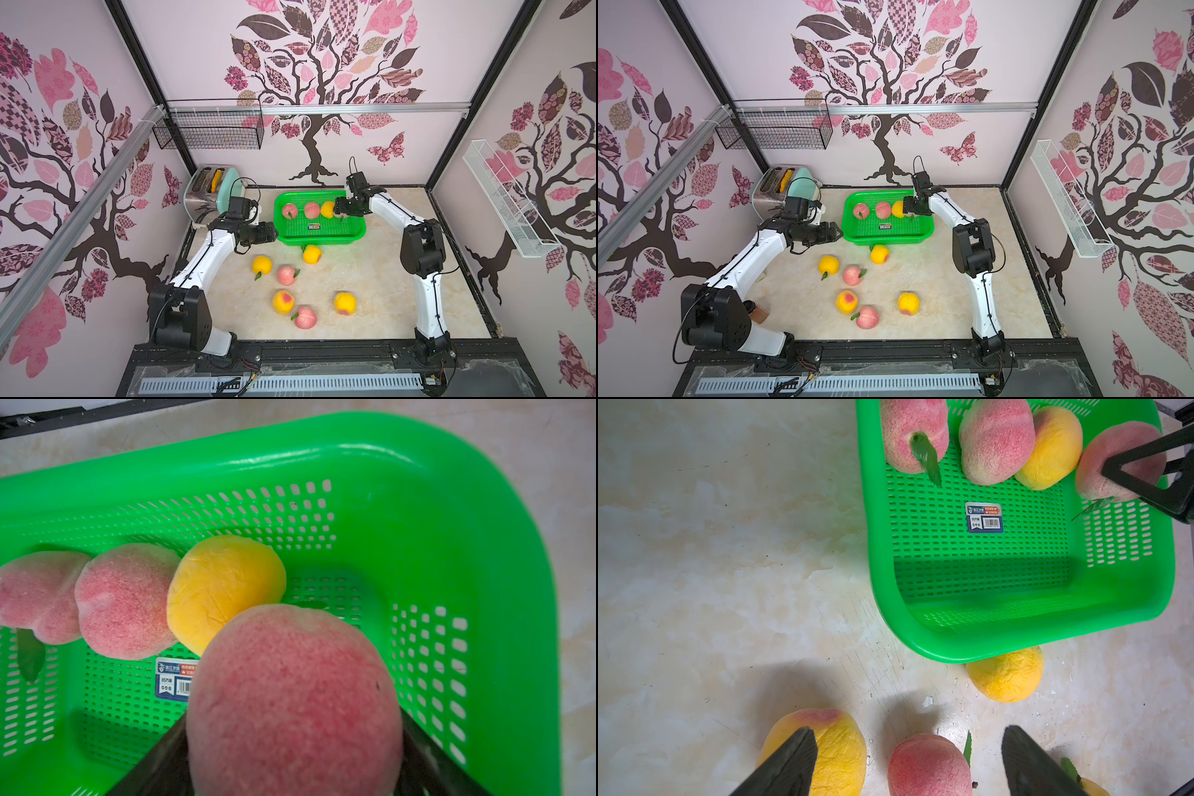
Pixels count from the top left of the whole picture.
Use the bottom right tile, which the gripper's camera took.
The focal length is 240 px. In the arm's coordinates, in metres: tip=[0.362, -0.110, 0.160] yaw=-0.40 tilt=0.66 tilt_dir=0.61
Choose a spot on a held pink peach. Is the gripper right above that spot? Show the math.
Held pink peach: pixel (1094, 455)
Going straight down, the gripper lands at: (847, 675)
Offset right in the image ~ 0.246 m
Offset up in the image ~ 0.215 m
Image right, in the arm's axes = (cos(yaw), sin(yaw)) = (cos(-0.40), sin(-0.40)) = (0.921, -0.389)
Image up, in the arm's axes = (-sin(yaw), cos(yaw)) = (0.389, 0.921)
Move = offset right * image right + offset up * image up = 0.246 * (0.921, -0.389) + 0.215 * (0.389, 0.921) = (0.310, 0.102) m
New position = tip + move = (0.362, -0.110) + (0.310, 0.102) = (0.672, -0.008) m
Distance to move = sqrt(0.310**2 + 0.102**2) = 0.326 m
Lined up (within 0.02 m)? 0.326 >= 0.02, so no
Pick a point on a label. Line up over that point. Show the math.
Label: pixel (984, 516)
Going straight down, the gripper lands at: (847, 675)
Offset right in the image ~ 0.158 m
Offset up in the image ~ 0.166 m
Image right, in the arm's axes = (cos(yaw), sin(yaw)) = (cos(-0.40), sin(-0.40)) = (0.921, -0.389)
Image up, in the arm's axes = (-sin(yaw), cos(yaw)) = (0.389, 0.921)
Move = offset right * image right + offset up * image up = 0.158 * (0.921, -0.389) + 0.166 * (0.389, 0.921) = (0.210, 0.091) m
New position = tip + move = (0.362, -0.110) + (0.210, 0.091) = (0.572, -0.019) m
Distance to move = sqrt(0.210**2 + 0.091**2) = 0.229 m
Lined up to begin with (within 0.02 m)? 0.229 >= 0.02, so no
